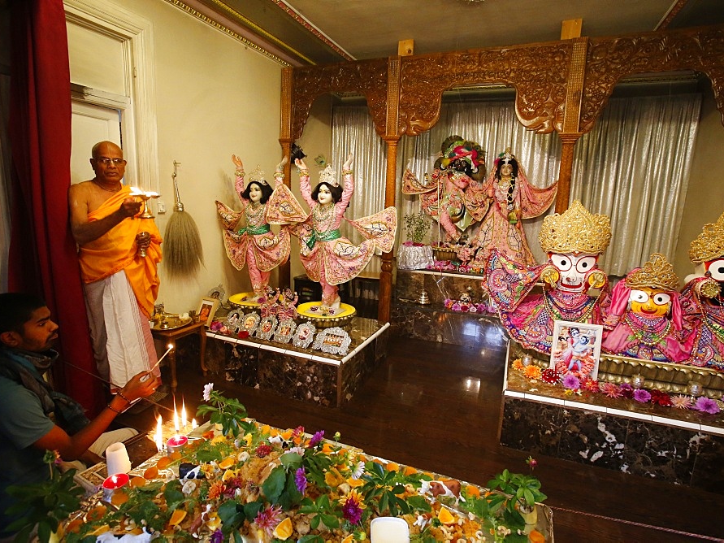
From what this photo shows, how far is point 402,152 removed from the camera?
257 inches

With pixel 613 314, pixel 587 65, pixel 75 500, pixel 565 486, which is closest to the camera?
pixel 75 500

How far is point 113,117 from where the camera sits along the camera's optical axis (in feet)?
10.7

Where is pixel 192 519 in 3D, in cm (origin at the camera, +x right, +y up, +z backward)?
(-57, -84, -135)

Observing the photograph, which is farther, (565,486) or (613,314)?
(613,314)

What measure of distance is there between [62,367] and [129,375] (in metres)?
0.40

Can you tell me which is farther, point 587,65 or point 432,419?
point 587,65

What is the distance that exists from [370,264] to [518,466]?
4.63m

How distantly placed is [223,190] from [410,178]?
2.81m

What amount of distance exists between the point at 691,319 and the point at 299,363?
303 cm

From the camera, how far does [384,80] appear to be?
14.9ft

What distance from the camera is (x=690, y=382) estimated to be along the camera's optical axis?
2770mm

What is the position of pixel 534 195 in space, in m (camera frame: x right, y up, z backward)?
(2.40, 1.06, -5.45)

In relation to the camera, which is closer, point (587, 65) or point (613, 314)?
point (613, 314)

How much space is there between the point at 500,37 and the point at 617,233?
3.19 m

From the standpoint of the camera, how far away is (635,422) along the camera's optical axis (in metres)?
2.52

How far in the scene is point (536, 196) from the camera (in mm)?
5438

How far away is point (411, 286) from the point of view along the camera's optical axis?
5.31 metres

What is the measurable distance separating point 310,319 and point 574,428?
7.74 feet

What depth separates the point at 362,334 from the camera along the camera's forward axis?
3883mm

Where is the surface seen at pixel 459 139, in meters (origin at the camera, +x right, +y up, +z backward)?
(1.47, 1.99, -5.91)

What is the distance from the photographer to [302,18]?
4.24m

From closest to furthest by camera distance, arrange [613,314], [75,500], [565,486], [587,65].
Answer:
[75,500], [565,486], [613,314], [587,65]
